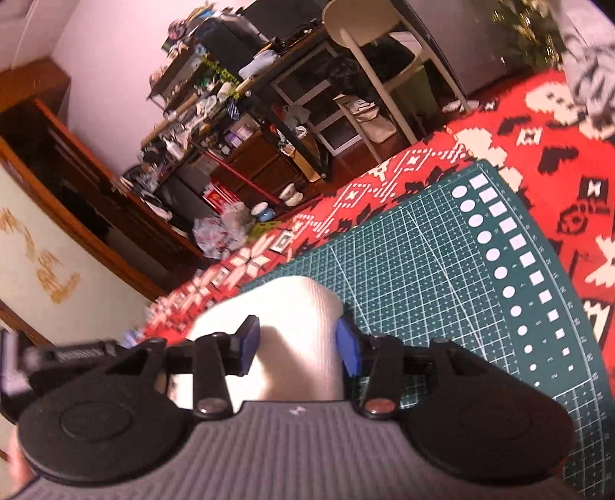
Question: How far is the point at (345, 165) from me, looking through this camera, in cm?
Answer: About 160.7cm

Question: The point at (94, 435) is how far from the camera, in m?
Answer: About 0.036m

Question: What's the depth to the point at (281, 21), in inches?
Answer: About 54.3in

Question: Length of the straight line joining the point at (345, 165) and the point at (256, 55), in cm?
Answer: About 81.8cm

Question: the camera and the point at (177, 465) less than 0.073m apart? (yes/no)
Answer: Yes

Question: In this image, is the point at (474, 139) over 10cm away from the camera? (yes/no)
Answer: Yes

